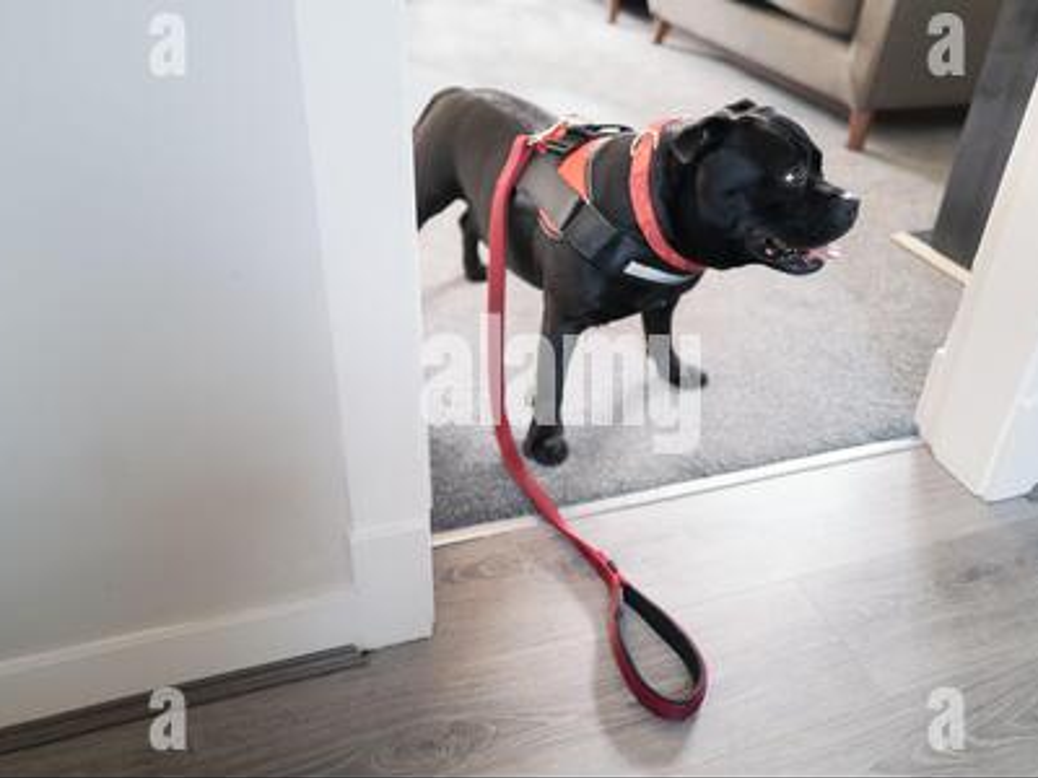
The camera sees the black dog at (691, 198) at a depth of one hundred fifty-six centimetres.
